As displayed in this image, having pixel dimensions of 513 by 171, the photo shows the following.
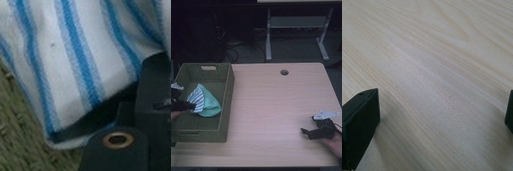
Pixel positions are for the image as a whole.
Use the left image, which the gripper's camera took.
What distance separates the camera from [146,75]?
3.48 inches

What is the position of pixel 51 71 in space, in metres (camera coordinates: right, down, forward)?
(-0.008, -0.004, 0.103)

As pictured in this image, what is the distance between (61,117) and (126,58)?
24mm

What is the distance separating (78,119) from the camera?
10.4 cm

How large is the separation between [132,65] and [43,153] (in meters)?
0.12

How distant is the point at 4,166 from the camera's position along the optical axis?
209 mm

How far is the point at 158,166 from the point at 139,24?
0.04 m

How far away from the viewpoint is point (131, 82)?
9.9 centimetres

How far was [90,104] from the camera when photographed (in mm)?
102

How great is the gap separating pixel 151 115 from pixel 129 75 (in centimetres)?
2.6

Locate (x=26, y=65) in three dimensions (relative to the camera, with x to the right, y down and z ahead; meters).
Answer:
(-0.015, -0.006, 0.106)

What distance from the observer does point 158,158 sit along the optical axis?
0.249 feet

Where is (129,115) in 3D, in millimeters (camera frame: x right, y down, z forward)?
(10, 7, 85)

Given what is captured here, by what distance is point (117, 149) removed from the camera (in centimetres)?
6.9

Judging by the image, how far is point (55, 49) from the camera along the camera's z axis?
10.2 cm

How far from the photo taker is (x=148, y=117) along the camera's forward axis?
75 mm
